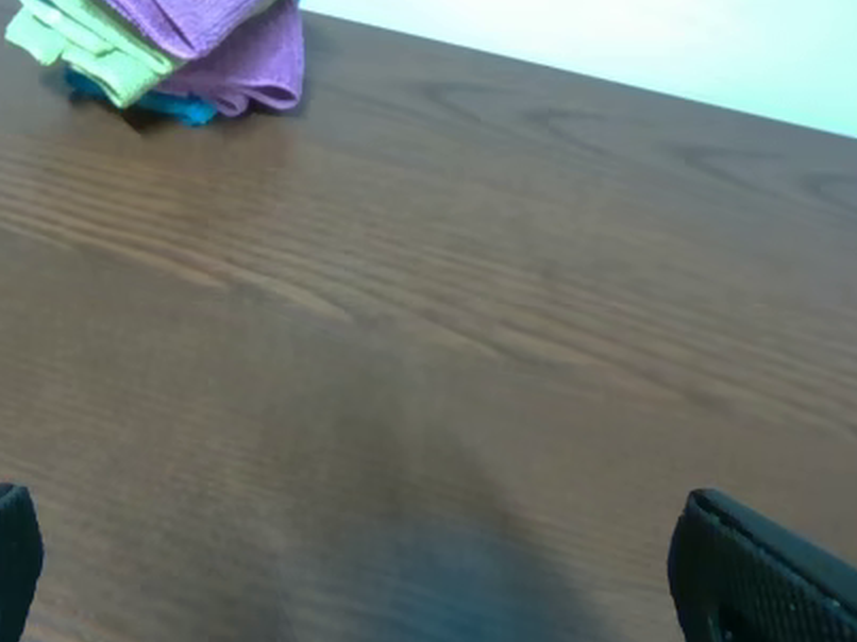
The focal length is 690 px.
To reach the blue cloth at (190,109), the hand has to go left.
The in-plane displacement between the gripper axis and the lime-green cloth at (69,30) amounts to 15.3 cm to the left and 3.0 cm up.
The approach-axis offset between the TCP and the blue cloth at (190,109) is 35.6 cm.
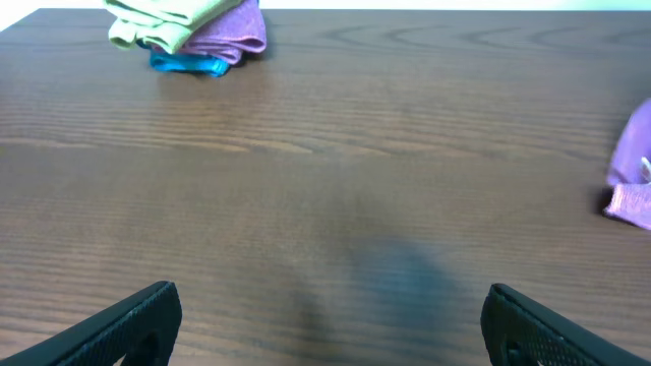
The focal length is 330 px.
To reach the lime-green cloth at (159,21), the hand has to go left.
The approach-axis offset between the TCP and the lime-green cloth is 30.4 cm.
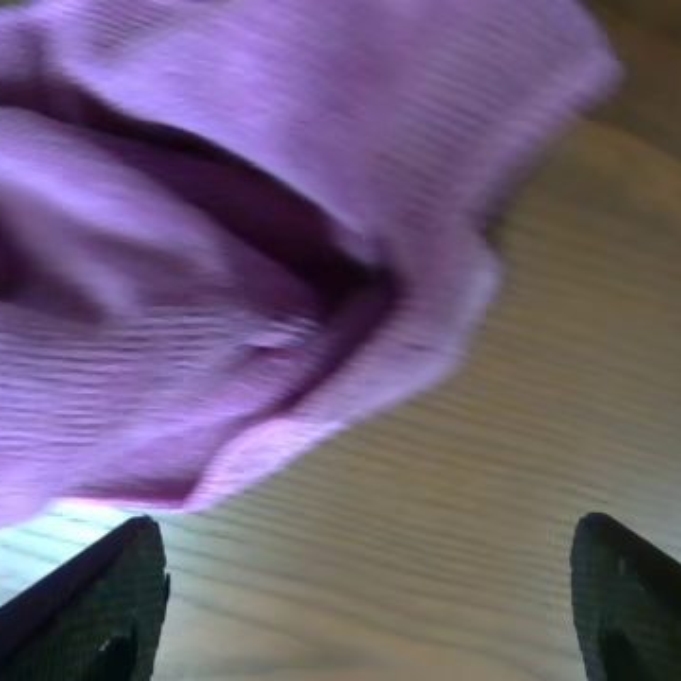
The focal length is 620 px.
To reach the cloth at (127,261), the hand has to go left.
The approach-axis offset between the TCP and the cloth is 6.3 cm.
